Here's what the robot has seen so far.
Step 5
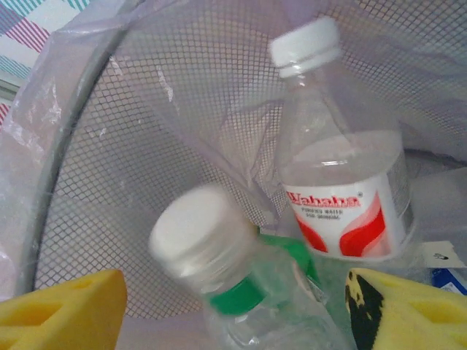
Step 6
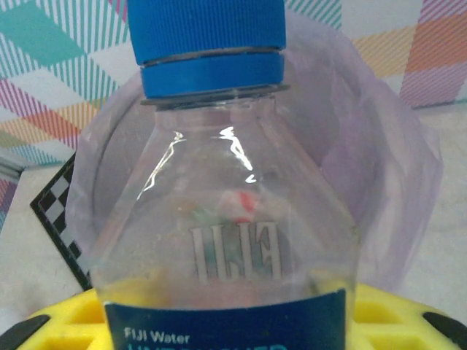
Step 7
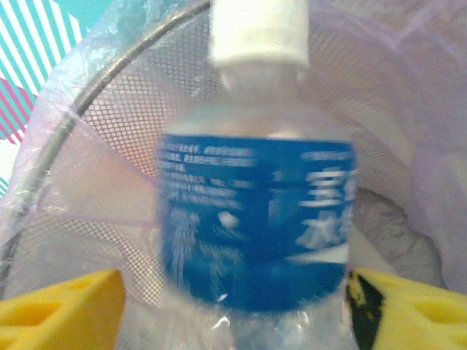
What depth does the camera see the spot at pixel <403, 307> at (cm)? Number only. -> 6.5
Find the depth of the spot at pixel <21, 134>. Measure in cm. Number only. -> 28.3
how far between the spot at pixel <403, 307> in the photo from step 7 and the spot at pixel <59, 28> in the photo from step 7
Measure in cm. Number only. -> 23.4
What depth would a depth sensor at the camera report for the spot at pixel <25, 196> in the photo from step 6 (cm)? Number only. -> 73.1
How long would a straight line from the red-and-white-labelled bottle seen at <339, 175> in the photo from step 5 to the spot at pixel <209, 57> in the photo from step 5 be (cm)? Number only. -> 9.2
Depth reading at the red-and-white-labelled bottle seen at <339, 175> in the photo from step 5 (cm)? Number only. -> 13.7
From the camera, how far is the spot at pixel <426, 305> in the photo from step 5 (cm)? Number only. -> 6.9
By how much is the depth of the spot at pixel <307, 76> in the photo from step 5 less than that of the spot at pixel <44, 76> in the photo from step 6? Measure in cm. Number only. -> 33.1
